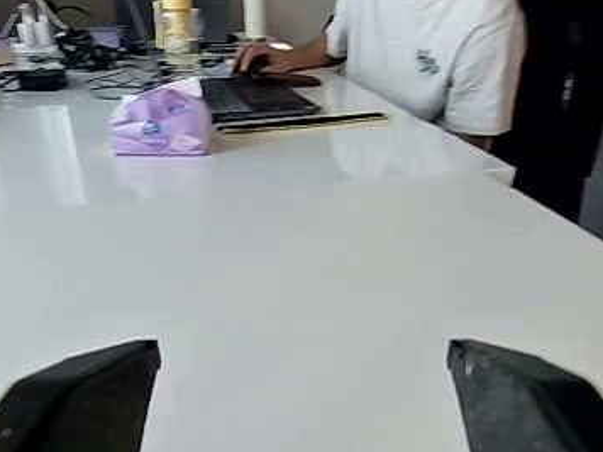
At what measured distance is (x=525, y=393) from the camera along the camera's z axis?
0.220ft

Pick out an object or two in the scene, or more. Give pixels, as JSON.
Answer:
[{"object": "black high-backed office chair", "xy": [588, 39]}]

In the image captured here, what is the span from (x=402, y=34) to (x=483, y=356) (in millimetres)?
1008

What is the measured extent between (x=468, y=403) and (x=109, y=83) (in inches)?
45.95

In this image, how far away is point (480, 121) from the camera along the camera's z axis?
950 millimetres

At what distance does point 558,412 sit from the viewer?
0.062 metres

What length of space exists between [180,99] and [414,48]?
1.649 feet

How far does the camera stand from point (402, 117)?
92.0 cm

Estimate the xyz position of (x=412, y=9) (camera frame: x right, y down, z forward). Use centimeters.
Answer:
(19.8, -37.5, 99.3)

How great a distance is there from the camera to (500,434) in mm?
74

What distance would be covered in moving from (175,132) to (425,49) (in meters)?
0.520

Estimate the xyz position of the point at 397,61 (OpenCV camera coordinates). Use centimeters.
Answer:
(17.9, -29.8, 102.6)

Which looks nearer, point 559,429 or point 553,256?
point 559,429

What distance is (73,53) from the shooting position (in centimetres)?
125.5

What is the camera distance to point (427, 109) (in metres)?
0.988

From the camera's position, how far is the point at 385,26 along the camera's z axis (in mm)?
1046

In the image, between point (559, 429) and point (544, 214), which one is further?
point (544, 214)
